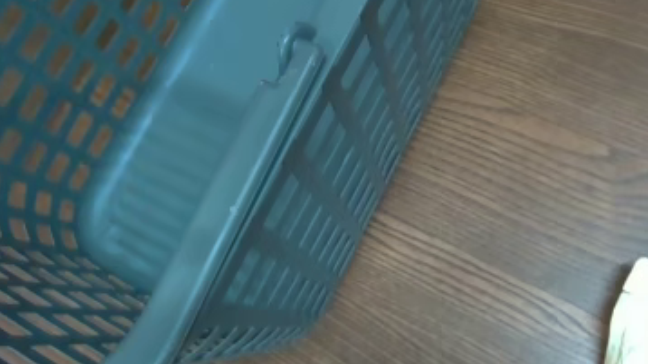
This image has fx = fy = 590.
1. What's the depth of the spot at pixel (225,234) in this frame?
The picture puts the spot at pixel (225,234) at a depth of 7 in.
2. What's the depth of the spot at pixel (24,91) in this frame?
The picture puts the spot at pixel (24,91) at a depth of 17 in.
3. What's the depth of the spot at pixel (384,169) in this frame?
The picture puts the spot at pixel (384,169) at a depth of 16 in.
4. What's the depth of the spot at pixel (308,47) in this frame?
The picture puts the spot at pixel (308,47) at a depth of 8 in.
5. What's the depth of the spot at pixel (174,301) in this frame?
The picture puts the spot at pixel (174,301) at a depth of 7 in.
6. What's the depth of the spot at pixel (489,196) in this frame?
The picture puts the spot at pixel (489,196) at a depth of 17 in.
